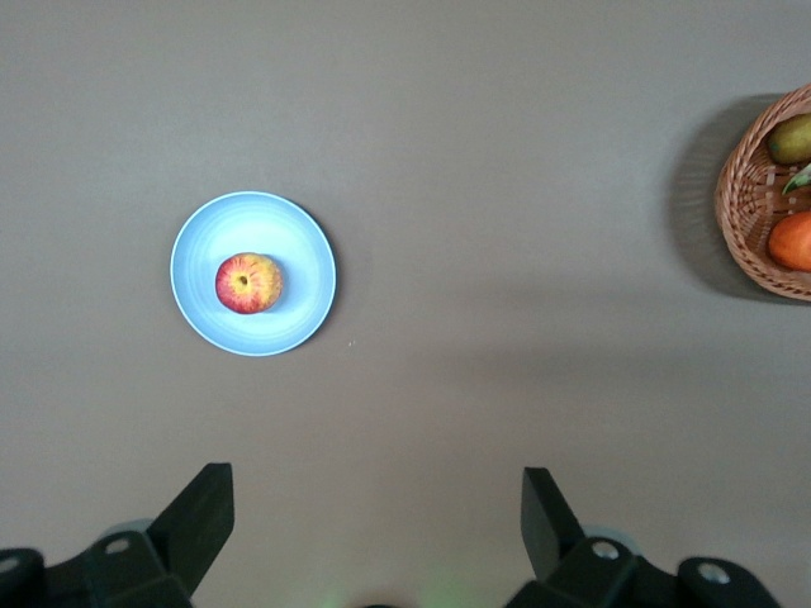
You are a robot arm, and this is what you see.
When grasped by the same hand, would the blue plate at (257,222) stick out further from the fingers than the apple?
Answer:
Yes.
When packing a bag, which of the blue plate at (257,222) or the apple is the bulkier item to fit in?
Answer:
The blue plate.
